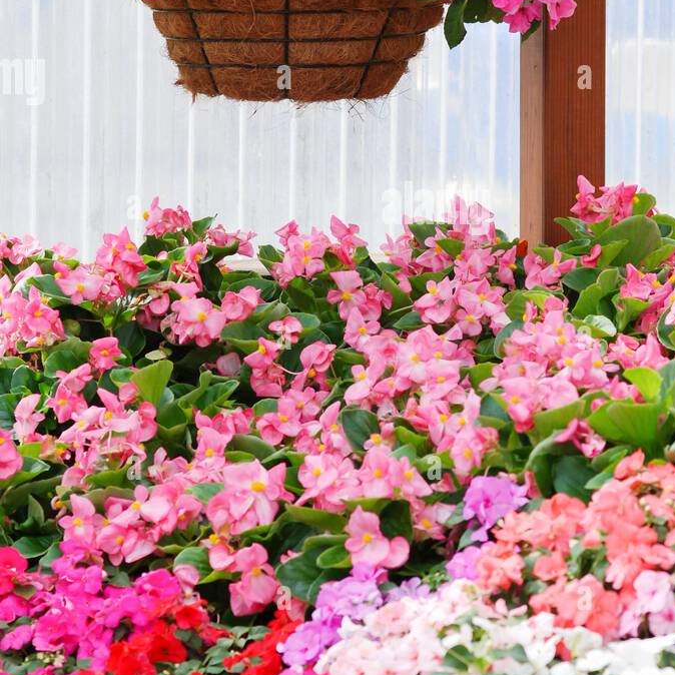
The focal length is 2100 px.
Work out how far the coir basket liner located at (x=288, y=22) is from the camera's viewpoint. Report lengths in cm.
202.7
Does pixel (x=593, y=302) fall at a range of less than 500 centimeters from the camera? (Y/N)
Y
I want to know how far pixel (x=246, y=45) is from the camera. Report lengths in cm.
204.6
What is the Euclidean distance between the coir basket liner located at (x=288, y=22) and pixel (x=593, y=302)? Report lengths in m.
0.421
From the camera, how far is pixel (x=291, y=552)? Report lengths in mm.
1708
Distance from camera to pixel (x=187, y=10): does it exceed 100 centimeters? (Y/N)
Y
